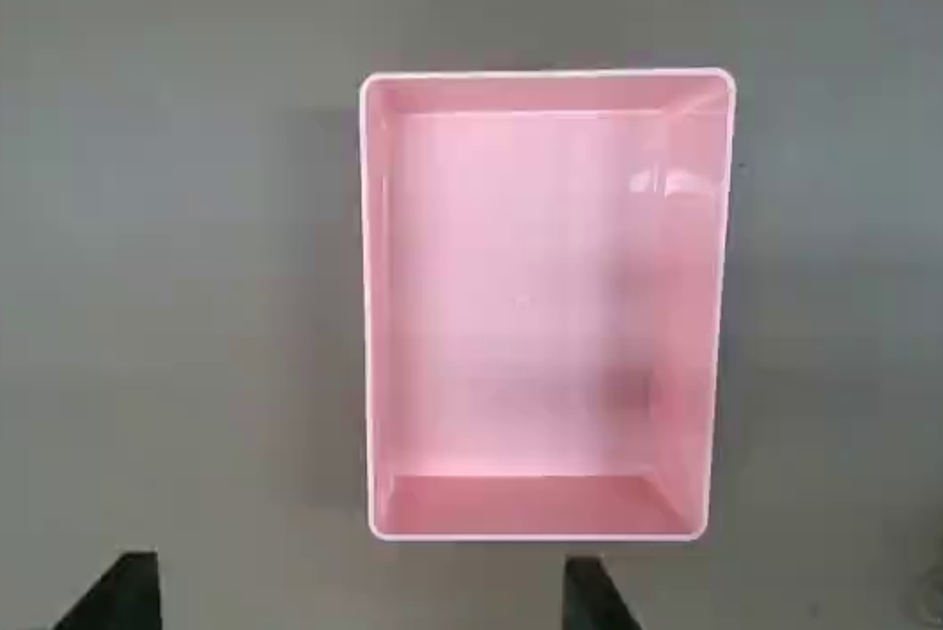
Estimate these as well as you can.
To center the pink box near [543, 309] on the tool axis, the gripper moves 4.6 inches to the right and 1.0 inches up.
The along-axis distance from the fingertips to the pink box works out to 16.4 inches.
